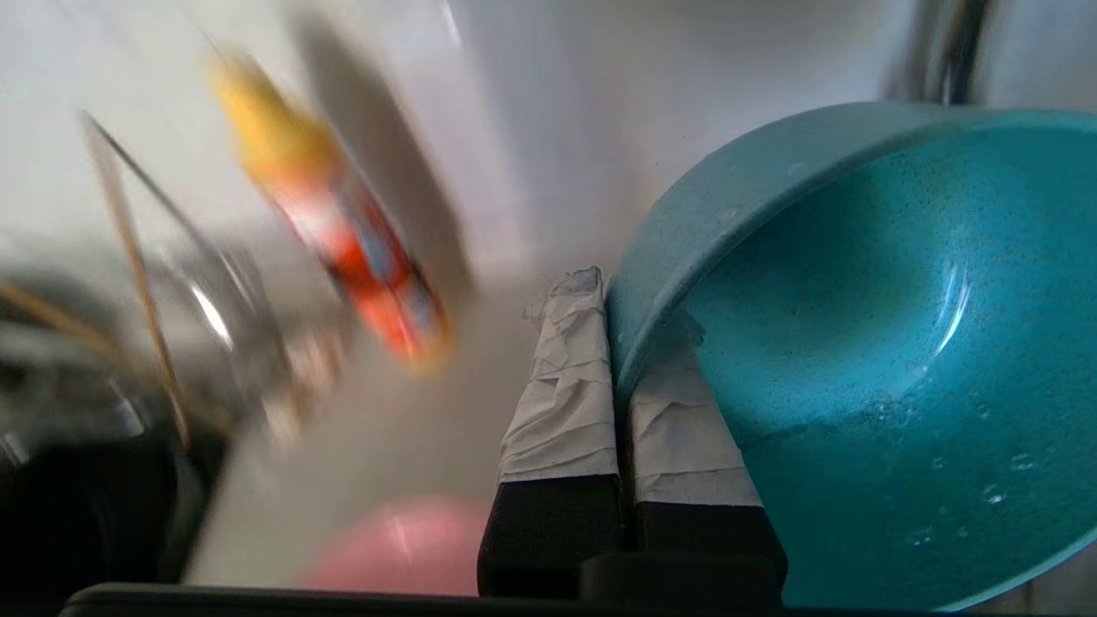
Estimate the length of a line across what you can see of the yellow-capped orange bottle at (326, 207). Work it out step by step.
Actual size ≈ 5.8 cm
Edges: (295, 233), (362, 178)
Size in pixels = sqrt((362 - 295)^2 + (233 - 178)^2) = 87 px
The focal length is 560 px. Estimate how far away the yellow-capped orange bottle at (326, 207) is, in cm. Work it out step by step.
Depth = focal length * actual size / size in pixels = 560 * 5.8 / 87 = 37.3 cm
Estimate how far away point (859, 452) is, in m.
0.17
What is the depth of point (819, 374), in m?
0.18
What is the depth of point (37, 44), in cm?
39.4
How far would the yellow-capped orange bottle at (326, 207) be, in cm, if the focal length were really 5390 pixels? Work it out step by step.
Depth = focal length * actual size / size in pixels = 5390 * 5.8 / 87 = 359.3 cm
